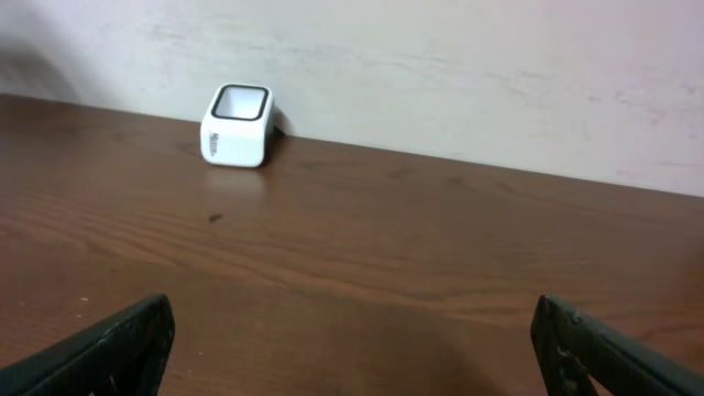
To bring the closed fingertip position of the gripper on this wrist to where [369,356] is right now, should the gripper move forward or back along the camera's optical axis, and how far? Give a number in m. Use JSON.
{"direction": "forward", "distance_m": 0.175}

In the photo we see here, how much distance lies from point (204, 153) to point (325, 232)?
0.224m

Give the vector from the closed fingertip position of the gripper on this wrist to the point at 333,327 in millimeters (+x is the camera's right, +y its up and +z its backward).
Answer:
(-12, -72, -196)

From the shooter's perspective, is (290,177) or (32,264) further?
(290,177)

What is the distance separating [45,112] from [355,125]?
0.535 metres

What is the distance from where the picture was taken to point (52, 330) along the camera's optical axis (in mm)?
262

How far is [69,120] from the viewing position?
591mm

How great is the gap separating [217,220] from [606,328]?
38.0 centimetres

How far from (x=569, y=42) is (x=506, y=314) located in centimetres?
39.8

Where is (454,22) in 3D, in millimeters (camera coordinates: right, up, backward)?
(150, 246, -501)

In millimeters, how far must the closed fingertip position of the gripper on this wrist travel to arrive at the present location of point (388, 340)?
208

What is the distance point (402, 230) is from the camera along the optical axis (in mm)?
416

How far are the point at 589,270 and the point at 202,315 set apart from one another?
39.3 centimetres

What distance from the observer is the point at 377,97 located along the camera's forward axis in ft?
1.873

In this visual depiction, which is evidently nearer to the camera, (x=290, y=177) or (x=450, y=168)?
(x=290, y=177)

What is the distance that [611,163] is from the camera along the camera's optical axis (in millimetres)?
564

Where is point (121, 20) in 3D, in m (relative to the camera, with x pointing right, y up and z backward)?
(-0.370, 0.287, -0.575)

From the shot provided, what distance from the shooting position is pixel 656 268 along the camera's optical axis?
40.1 centimetres

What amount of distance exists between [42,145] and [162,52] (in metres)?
0.227

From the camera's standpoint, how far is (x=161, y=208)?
0.405 metres

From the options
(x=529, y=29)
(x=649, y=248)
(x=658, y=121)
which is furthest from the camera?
(x=658, y=121)

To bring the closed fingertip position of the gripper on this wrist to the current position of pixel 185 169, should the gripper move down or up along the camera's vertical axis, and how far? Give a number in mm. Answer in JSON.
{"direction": "up", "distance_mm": 71}

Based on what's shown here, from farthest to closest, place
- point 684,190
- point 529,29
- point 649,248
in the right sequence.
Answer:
1. point 684,190
2. point 529,29
3. point 649,248

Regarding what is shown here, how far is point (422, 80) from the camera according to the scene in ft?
1.796

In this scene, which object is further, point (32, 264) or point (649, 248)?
point (649, 248)

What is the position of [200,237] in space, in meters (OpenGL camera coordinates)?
(-0.154, -0.042, -0.370)

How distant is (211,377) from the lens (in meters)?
0.244
